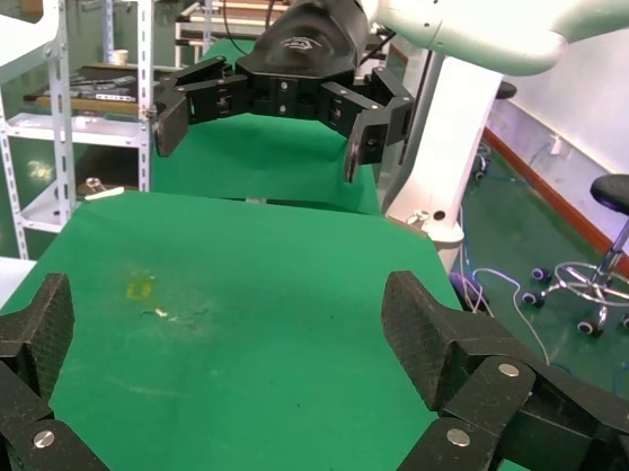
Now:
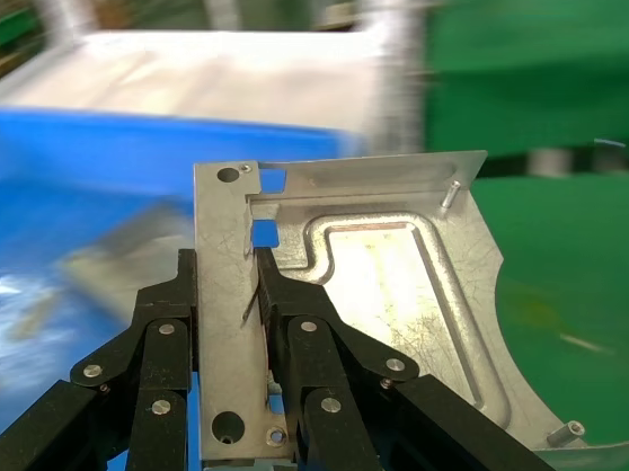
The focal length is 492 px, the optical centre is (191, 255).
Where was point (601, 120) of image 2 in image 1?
[287, 173]
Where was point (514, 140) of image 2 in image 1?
[228, 178]
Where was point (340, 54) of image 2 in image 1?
[18, 32]
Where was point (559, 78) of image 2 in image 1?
[259, 133]
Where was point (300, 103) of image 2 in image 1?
out of view
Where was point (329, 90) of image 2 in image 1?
out of view
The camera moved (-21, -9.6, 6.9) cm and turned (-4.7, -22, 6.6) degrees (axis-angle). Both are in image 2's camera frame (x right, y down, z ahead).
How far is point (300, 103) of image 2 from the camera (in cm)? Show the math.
In image 1: out of view, so can't triangulate
Estimated depth ≈ 56.6 cm
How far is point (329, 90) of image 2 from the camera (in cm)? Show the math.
In image 1: out of view, so can't triangulate
Estimated depth ≈ 57.2 cm
